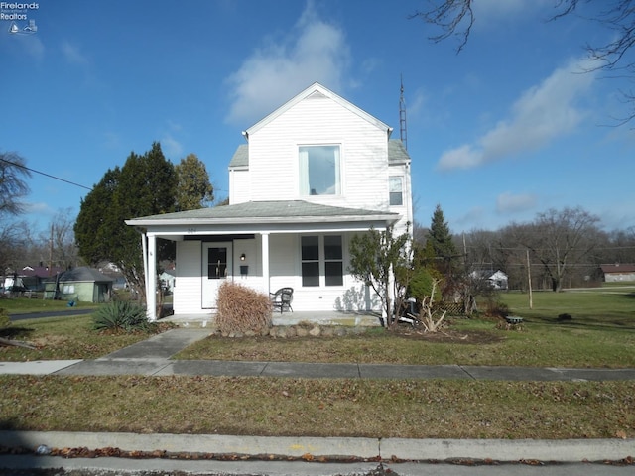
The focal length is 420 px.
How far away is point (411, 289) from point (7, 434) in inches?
428

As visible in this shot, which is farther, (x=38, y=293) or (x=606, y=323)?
(x=38, y=293)

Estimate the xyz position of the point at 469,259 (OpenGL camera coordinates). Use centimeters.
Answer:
(632, -88, -1725)

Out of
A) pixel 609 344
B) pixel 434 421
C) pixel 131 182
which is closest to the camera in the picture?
pixel 434 421

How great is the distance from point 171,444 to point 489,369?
5387 mm

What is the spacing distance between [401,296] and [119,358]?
7.13 meters

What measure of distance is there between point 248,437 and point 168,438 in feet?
2.87

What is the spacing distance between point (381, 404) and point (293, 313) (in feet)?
24.9

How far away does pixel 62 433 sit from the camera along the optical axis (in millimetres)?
4641

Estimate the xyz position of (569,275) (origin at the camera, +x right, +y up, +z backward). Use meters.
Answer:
(34.51, -5.11, -57.06)

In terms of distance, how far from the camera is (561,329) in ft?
39.6

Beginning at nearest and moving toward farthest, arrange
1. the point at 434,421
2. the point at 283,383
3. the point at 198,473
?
the point at 198,473
the point at 434,421
the point at 283,383

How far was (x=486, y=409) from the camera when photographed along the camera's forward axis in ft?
17.4

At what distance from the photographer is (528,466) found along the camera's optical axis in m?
4.14

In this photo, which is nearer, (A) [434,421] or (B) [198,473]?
(B) [198,473]

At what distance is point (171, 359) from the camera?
8.01 meters

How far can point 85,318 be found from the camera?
1513cm

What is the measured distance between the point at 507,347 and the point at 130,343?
843cm

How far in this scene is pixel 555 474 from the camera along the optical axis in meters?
3.96

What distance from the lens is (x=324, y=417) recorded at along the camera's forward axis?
5.03 m

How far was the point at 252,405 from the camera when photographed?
5434mm

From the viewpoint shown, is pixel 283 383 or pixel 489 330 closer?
pixel 283 383

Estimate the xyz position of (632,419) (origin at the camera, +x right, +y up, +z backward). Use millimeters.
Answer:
(3761, -2174, -4965)
